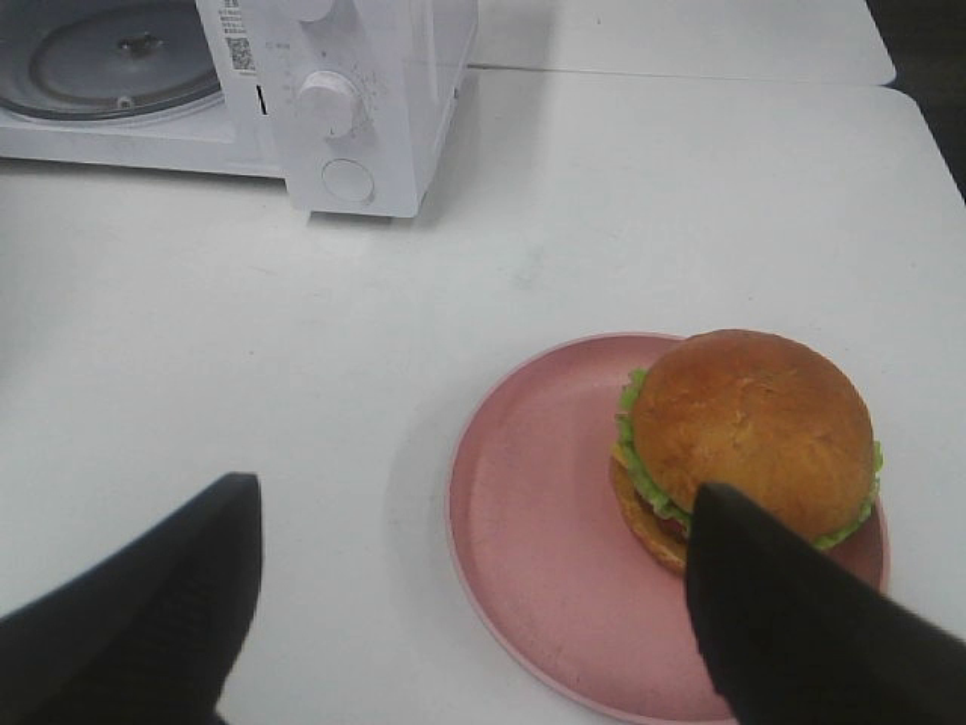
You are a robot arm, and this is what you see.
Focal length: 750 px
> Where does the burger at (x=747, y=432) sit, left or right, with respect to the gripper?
right
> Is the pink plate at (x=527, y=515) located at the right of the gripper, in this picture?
yes
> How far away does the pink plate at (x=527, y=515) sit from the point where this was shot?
0.388 meters
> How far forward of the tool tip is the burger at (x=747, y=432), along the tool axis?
0.169 meters
